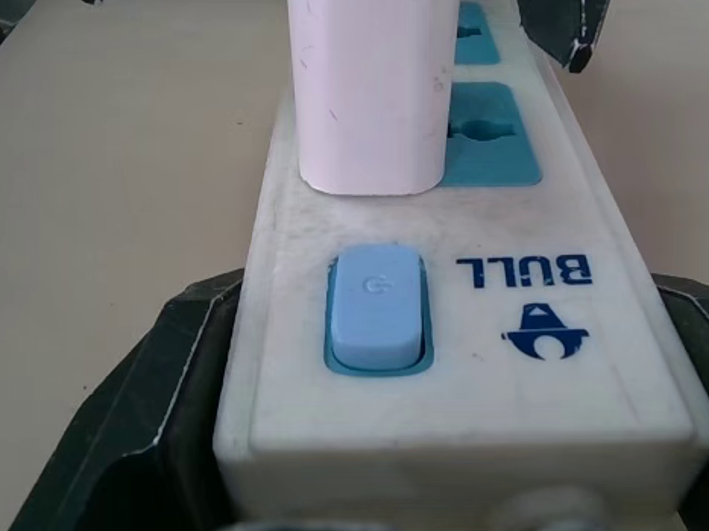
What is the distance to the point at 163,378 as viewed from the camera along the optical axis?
0.219 feet

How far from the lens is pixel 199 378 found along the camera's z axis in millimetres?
68

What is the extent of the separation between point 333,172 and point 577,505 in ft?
0.173

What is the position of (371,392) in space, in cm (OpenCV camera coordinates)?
(0.2, 1.4, 6.8)

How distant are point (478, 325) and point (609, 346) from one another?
1.5 cm

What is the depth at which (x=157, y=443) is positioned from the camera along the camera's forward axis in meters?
0.060

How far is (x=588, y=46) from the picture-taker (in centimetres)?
9.1

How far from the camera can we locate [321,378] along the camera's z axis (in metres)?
0.069

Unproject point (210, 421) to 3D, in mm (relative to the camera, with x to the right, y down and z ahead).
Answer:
(-16, 17, 68)

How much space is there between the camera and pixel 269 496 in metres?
0.067

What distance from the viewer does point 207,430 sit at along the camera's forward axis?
6.7 cm

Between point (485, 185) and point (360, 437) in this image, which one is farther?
point (485, 185)

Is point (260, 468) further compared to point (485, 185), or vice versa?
point (485, 185)

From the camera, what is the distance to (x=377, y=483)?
0.220 feet

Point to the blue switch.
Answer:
(375, 310)

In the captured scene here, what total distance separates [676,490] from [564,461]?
0.017 metres

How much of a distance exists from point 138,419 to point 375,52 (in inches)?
2.01
